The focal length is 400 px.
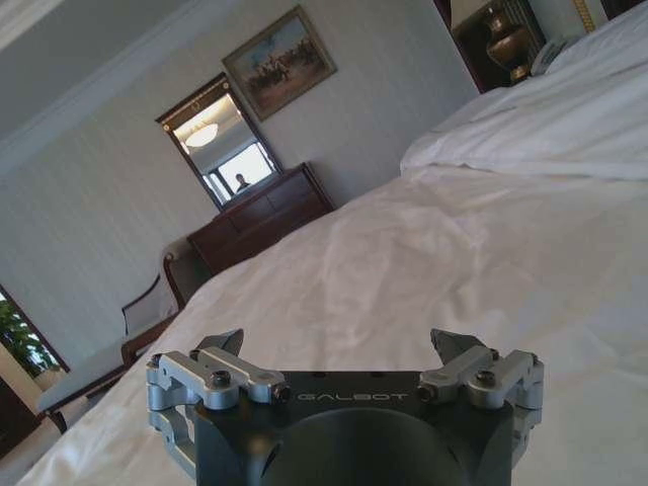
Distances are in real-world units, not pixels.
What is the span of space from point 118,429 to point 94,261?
374.8 cm

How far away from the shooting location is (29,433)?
4267 millimetres

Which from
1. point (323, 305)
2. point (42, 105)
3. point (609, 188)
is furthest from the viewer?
point (42, 105)

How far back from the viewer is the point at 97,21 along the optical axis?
2789 mm

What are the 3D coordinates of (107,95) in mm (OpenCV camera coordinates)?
(-1881, -1347, 3499)

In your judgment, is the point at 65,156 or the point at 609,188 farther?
the point at 65,156

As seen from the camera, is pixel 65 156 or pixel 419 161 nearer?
pixel 419 161

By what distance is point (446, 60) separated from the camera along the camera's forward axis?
130.95 inches

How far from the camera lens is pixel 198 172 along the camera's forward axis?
11.757ft

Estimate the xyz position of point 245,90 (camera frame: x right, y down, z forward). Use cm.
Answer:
(-64.4, -136.3, 344.4)

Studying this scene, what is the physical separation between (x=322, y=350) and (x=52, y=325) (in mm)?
4504

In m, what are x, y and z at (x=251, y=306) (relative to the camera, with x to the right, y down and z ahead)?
(-0.152, 0.133, 0.890)

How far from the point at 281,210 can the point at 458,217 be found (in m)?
2.617

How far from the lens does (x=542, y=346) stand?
0.288m

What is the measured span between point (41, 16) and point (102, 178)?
1501 mm

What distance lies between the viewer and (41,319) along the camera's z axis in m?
4.020

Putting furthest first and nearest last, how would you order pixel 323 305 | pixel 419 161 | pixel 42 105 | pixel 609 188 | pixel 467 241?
pixel 42 105
pixel 419 161
pixel 323 305
pixel 467 241
pixel 609 188

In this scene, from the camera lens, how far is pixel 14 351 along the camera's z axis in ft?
15.378

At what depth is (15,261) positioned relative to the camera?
389.1 cm

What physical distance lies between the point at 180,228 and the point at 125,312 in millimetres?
1017

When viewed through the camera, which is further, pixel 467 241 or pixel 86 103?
pixel 86 103

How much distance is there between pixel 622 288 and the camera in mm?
295

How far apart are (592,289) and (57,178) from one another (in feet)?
14.301
